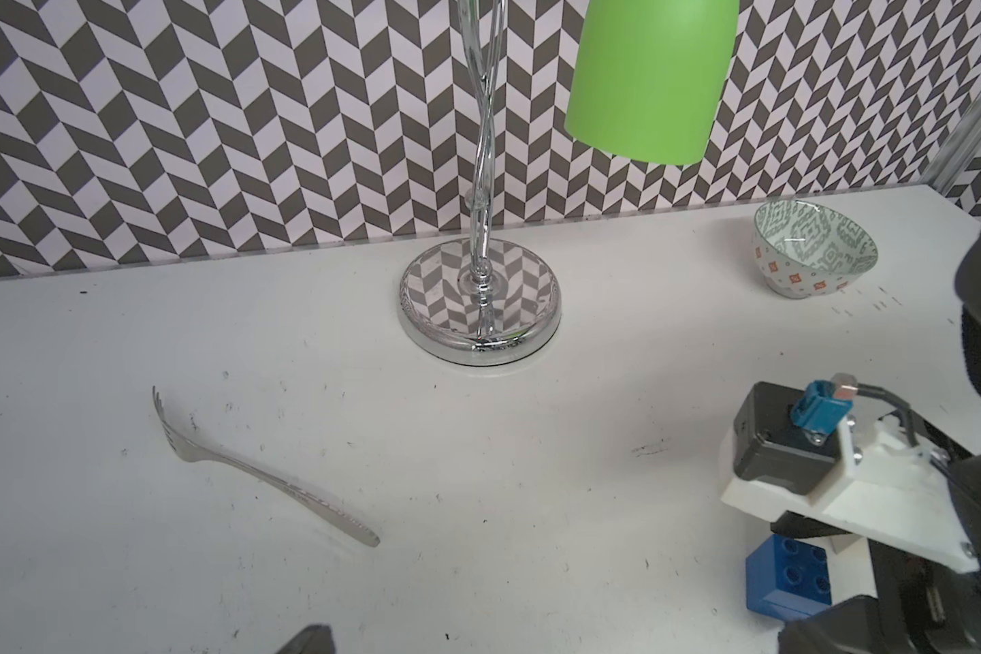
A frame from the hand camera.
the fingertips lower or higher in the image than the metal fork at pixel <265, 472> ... lower
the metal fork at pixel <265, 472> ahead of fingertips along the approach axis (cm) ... 17.5
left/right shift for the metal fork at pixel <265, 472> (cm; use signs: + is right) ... -17.2
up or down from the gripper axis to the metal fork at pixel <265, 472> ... down
